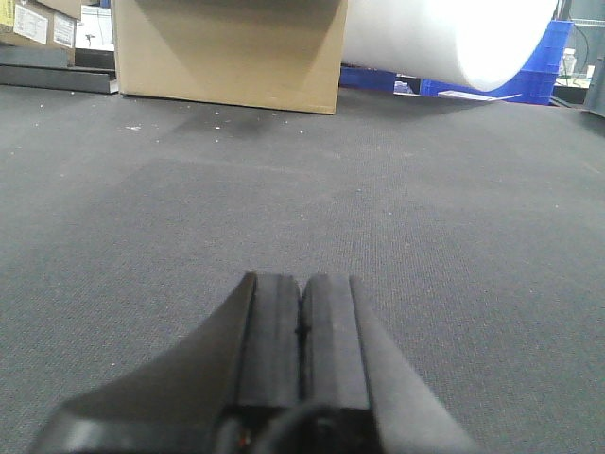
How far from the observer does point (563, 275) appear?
41.0 cm

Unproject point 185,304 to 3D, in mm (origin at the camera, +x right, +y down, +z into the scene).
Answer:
(-75, 70, 332)

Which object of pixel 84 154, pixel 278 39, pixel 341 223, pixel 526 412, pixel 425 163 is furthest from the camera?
pixel 278 39

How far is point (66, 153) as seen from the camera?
0.62m

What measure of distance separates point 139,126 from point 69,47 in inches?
22.60

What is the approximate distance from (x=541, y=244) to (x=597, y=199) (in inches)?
8.03

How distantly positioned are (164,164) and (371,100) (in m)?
0.65

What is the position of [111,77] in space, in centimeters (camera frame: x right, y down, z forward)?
(-38.2, -27.3, 99.5)

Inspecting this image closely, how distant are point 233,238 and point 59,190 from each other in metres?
0.22

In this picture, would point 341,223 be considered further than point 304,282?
Yes

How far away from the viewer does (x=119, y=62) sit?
3.061 ft

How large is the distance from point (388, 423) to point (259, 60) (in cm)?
91.5

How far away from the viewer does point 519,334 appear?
0.33 m

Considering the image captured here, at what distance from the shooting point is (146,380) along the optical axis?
7.2 centimetres

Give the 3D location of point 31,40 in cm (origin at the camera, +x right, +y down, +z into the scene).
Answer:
(-57.7, -36.9, 104.5)

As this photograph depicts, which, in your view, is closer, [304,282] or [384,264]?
[304,282]

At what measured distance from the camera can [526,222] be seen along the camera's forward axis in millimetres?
513

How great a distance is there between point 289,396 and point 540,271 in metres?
0.40

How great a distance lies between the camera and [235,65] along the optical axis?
92.4 cm

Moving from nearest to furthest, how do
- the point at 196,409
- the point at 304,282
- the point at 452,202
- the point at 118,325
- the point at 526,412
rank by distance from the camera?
the point at 196,409 → the point at 526,412 → the point at 118,325 → the point at 304,282 → the point at 452,202

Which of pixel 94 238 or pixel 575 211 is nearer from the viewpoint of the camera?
pixel 94 238

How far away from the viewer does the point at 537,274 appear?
408 mm

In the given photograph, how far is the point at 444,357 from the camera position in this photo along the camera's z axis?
0.30 meters
